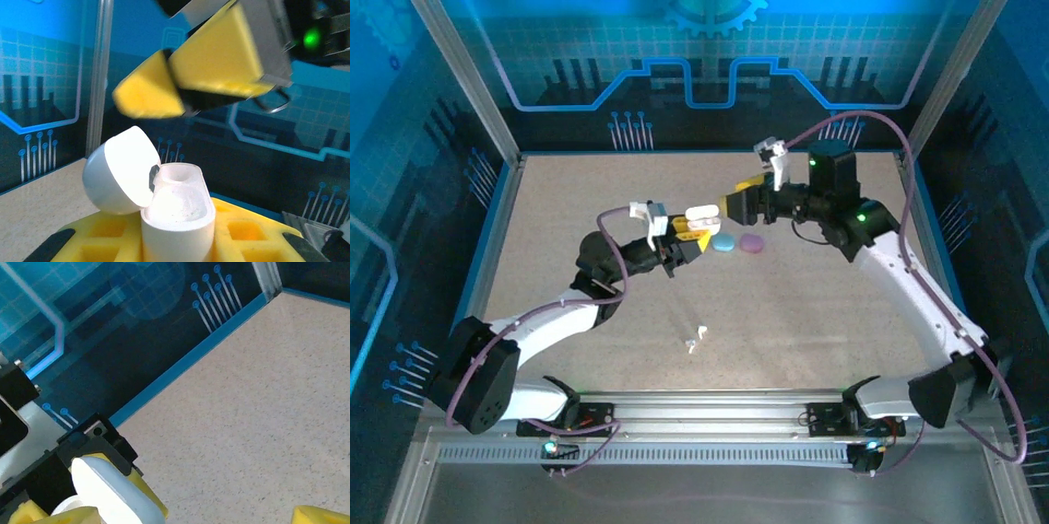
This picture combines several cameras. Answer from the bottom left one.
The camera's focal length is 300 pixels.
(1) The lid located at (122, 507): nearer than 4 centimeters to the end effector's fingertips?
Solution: Yep.
